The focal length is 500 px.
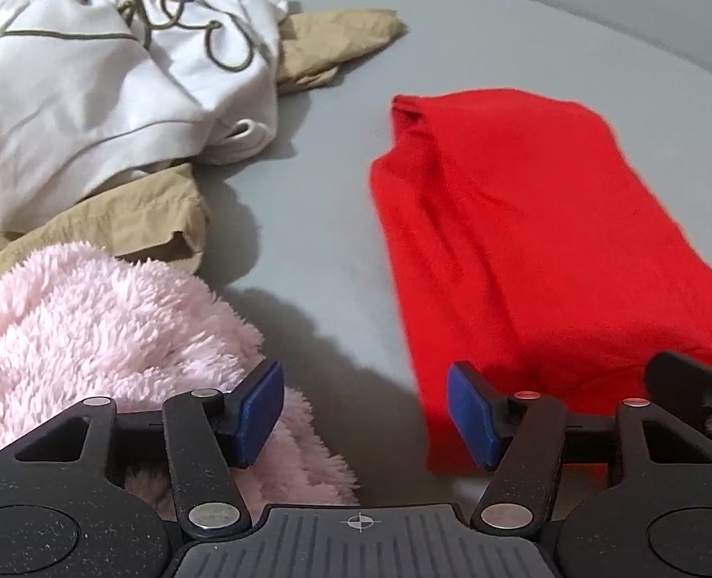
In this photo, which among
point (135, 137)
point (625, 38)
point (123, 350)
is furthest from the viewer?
point (625, 38)

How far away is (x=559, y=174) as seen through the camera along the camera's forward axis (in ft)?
0.899

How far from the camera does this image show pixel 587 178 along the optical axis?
276mm

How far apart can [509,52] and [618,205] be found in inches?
9.64

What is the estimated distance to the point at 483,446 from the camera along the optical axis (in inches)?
4.06

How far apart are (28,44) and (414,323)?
0.239 m

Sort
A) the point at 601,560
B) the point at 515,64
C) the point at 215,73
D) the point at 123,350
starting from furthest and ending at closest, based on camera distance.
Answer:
the point at 515,64 > the point at 215,73 > the point at 123,350 > the point at 601,560

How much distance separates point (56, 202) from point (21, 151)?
1.20 inches

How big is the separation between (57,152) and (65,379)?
0.465 ft

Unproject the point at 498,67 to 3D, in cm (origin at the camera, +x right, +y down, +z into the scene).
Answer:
(13.2, -20.4, 41.1)

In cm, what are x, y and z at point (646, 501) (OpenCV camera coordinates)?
(4.3, 3.3, 6.0)

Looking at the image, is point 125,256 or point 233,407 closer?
point 233,407

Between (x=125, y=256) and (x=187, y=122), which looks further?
(x=187, y=122)

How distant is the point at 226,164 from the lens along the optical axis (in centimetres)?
28.0

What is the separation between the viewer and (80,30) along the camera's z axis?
0.206 m

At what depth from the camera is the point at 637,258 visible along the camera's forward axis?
245mm

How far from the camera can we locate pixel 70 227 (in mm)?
199

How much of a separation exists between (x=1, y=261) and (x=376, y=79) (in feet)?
0.994

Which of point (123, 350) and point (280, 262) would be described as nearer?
point (123, 350)

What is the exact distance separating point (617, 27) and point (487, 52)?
27.4 cm

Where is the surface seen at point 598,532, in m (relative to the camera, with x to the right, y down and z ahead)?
(0.033, 0.034, 0.056)

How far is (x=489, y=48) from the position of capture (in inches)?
16.92

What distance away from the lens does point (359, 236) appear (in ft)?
0.855
